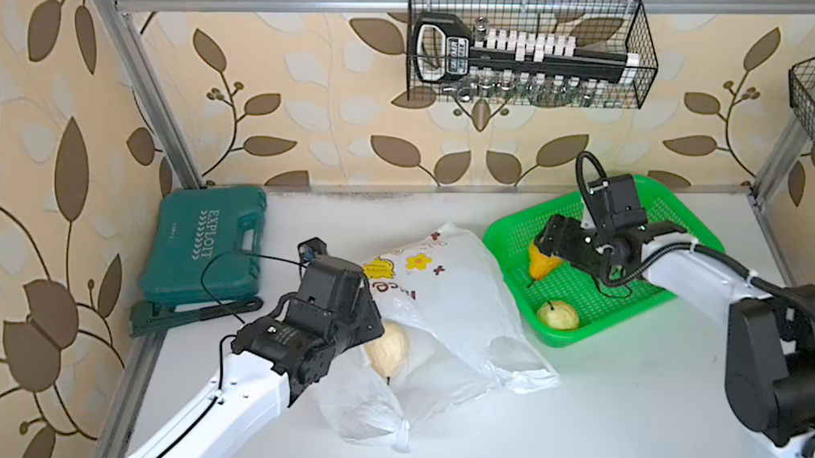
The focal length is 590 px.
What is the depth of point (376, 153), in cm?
120.8
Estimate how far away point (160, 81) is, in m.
1.085
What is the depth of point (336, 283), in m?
0.632
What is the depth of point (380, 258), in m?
0.908
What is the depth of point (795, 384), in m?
0.552
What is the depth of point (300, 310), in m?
0.632
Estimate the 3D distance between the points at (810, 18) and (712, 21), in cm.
16.0
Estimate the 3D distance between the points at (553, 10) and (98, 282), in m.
0.846
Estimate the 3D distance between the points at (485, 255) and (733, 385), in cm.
44.5
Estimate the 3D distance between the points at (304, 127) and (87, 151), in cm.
37.6
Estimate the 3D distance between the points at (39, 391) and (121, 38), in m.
0.569
